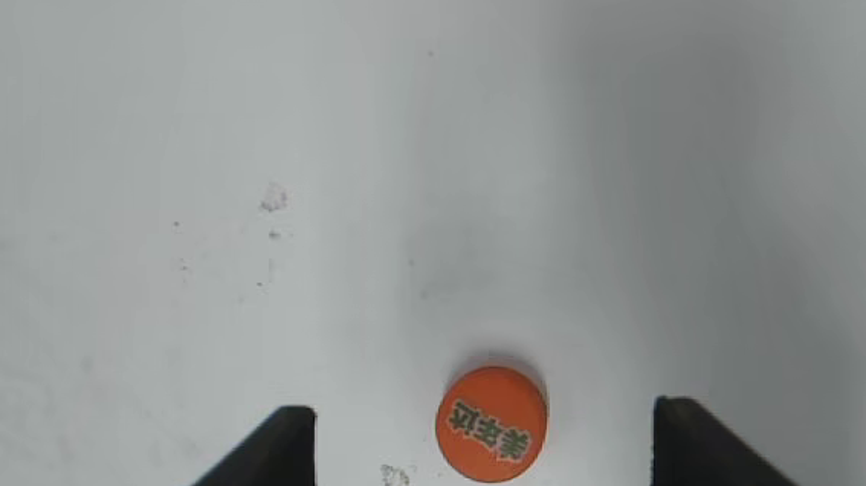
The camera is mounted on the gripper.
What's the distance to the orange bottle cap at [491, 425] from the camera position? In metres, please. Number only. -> 0.187
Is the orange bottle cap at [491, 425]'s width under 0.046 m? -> yep
